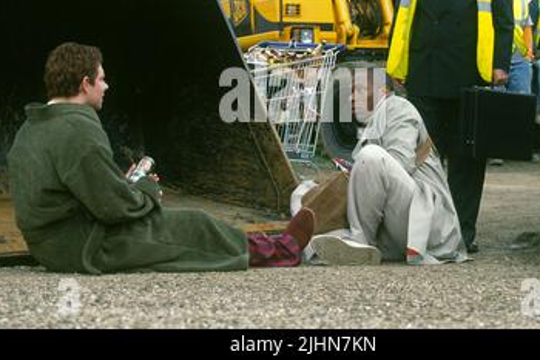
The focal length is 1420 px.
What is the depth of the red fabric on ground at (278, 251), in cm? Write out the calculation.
Opposite edges: (248, 250), (302, 250)
Physical size ~ 27.5 cm
Size in pixels = 302 - 248 = 54 px
Depth = focal length * physical size / size in pixels = 1420 * 27.5 / 54 = 723.1 cm
